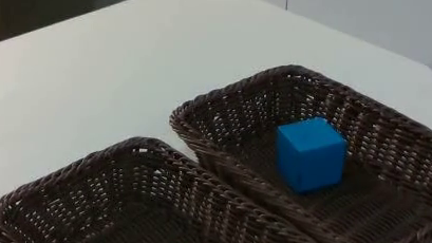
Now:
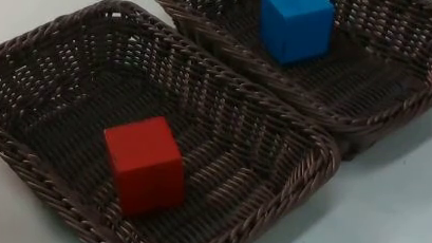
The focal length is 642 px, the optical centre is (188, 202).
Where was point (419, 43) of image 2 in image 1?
[429, 173]
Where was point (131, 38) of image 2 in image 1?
[156, 171]
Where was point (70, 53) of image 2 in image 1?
[100, 186]
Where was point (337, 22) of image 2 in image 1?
[349, 153]
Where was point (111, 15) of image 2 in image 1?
[138, 150]
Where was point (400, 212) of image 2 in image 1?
out of view
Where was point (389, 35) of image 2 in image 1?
[400, 165]
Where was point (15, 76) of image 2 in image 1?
[49, 209]
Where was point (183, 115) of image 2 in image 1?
out of view
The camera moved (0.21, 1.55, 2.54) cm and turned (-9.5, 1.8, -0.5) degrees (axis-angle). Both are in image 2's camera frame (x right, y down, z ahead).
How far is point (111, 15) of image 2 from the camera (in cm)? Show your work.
Match in image 1: (138, 150)
Lens distortion: small
With the camera's turn undone = (138, 150) rotated by (9.5, -1.8, 0.5) degrees = (117, 39)
Shift in y = 39 - 15 = 24 px
Pixels from centre = 39 - 202 = -163 px
Depth = (focal length * move down - pixels from centre * move ahead) / shift = (642 * 1.55 - (-163) * 2.54) / 24 = (995.1 - (-414.02)) / 24 = 1409.12 / 24 = 58.7 cm
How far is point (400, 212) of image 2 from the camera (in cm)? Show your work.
Match in image 1: out of view, so can't triangulate
Depth ≈ 50.6 cm
